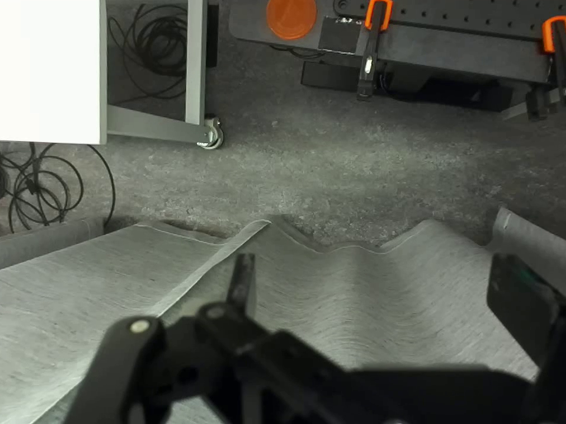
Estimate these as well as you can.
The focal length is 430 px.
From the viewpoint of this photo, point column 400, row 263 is one hundred ten centimetres away.
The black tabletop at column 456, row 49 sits fifty-six centimetres from the camera.
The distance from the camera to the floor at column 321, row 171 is one hundred fifty-two centimetres.
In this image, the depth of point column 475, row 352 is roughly fifty-four centimetres.
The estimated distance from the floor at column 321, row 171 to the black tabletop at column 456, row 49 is ninety-seven centimetres.
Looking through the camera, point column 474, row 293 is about sixty-seven centimetres away.
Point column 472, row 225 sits one hundred forty-four centimetres from the camera.
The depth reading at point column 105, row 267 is one hundred one centimetres.
